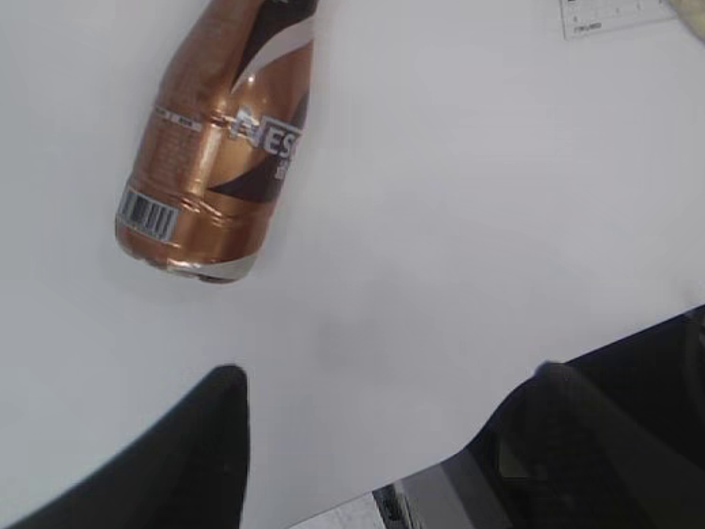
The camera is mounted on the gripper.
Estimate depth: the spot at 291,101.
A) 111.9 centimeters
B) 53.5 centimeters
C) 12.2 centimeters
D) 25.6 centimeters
D) 25.6 centimeters
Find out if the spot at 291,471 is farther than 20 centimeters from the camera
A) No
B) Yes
B) Yes
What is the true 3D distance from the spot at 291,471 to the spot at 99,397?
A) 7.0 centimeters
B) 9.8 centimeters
B) 9.8 centimeters
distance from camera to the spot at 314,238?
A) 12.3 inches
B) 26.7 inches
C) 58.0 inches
A) 12.3 inches
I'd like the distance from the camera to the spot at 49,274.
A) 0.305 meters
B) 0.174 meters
A) 0.305 meters
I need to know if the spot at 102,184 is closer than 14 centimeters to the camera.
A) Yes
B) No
B) No
